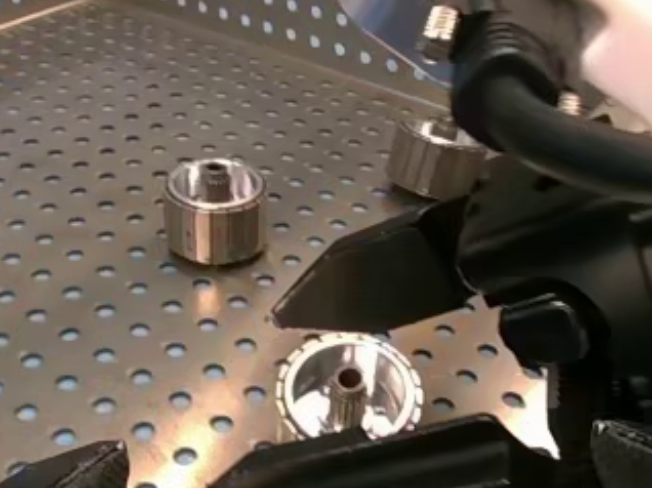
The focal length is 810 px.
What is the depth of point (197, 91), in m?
0.369
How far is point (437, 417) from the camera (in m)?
0.227
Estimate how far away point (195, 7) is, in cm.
42.5
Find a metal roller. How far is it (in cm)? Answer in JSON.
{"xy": [212, 193], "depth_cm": 27.3}
